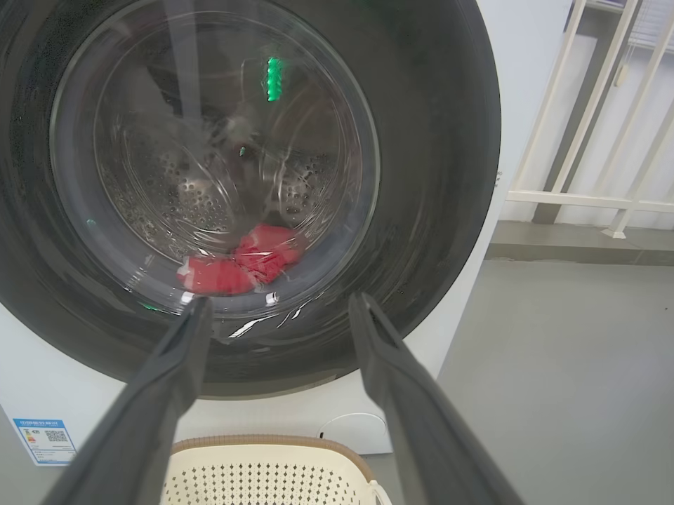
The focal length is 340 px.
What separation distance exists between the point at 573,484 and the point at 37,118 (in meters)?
0.89

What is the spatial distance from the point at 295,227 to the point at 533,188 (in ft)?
4.63

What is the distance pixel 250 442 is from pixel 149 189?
339 mm

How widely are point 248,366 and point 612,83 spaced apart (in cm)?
174.1

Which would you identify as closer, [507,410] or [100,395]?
[100,395]

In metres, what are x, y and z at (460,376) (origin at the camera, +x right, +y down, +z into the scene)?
(0.274, 0.280, 0.795)

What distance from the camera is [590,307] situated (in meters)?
1.16

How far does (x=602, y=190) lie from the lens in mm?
1582

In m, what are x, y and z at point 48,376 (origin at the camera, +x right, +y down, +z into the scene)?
(-0.347, 0.149, 0.360)

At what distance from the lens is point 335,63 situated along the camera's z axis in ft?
0.95

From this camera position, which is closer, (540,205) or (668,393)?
(668,393)

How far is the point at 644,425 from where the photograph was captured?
2.436 ft

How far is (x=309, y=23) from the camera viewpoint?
0.856 ft

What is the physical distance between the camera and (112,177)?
1.078 ft

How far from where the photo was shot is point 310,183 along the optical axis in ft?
1.27

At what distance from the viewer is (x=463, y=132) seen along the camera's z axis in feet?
0.96

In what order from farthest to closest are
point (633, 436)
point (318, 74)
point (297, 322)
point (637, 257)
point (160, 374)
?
1. point (637, 257)
2. point (633, 436)
3. point (297, 322)
4. point (318, 74)
5. point (160, 374)

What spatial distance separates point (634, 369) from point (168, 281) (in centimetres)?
110.2

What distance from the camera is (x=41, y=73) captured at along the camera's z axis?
0.780 feet

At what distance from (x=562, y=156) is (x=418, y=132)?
151.2 cm

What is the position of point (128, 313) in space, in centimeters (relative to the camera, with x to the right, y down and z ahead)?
(-21.8, 6.5, 33.4)

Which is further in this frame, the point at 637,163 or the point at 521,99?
the point at 637,163

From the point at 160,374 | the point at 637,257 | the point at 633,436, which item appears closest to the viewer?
the point at 160,374
